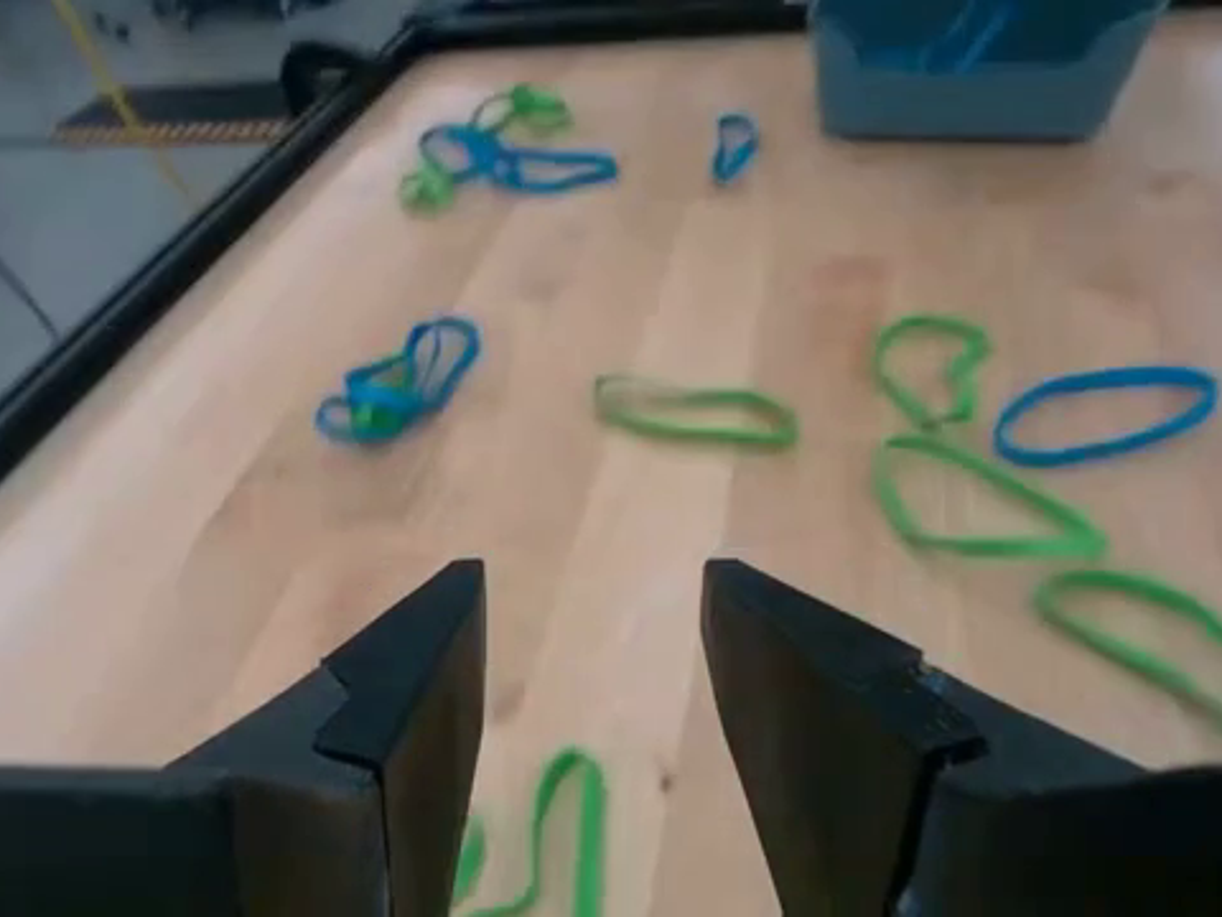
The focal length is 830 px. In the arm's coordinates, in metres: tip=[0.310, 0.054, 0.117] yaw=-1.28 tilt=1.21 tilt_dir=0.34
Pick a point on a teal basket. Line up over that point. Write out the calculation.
Teal basket: pixel (935, 67)
Spot straight below the gripper: below the image
Gap right in the image ≈ 0.190 m
Gap up in the image ≈ 0.368 m
Image right, in the arm's axes = (cos(yaw), sin(yaw)) = (cos(-1.28), sin(-1.28)) = (0.287, -0.958)
Image up, in the arm's axes = (-sin(yaw), cos(yaw)) = (0.958, 0.287)
Move = gap right * image right + gap up * image up = 0.190 * (0.287, -0.958) + 0.368 * (0.958, 0.287) = (0.407, -0.076) m
New position = tip + move = (0.310, 0.054) + (0.407, -0.076) = (0.717, -0.022) m
Length of the move = sqrt(0.407^2 + (-0.076)^2) = 0.414 m
Already lined up (within 0.02 m)? 0.414 >= 0.02, so no
